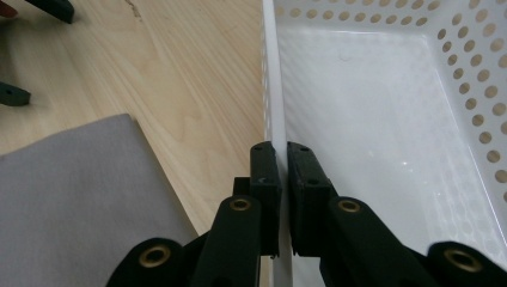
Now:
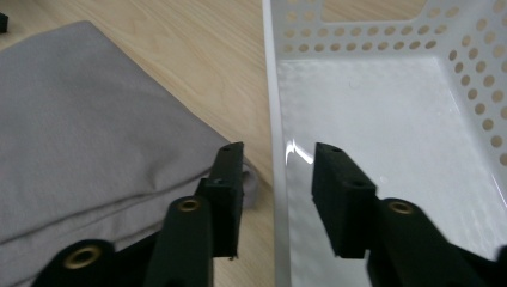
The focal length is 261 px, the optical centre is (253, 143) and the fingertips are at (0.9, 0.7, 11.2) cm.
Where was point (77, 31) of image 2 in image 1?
[118, 127]
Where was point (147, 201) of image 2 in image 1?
out of view
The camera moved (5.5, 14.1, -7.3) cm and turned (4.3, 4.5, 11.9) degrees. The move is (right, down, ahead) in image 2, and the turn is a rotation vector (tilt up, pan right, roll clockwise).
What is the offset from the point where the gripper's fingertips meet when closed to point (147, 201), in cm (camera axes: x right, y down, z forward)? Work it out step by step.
Same point in image 1: out of view, so can't triangulate
Estimated depth ≈ 16.4 cm
Right of the camera = (x - centre x) · depth / focal length = (147 - 253) · 16.4 / 261 = -6.7 cm
Down from the camera = (y - centre y) · depth / focal length = (201 - 143) · 16.4 / 261 = 3.6 cm
From the fingertips = (right, down, depth) - fingertips = (-6.7, 3.6, 16.4) - (0.9, 0.7, 11.2) = (-7.6, 2.9, 5.2) cm
Between the fingers? no
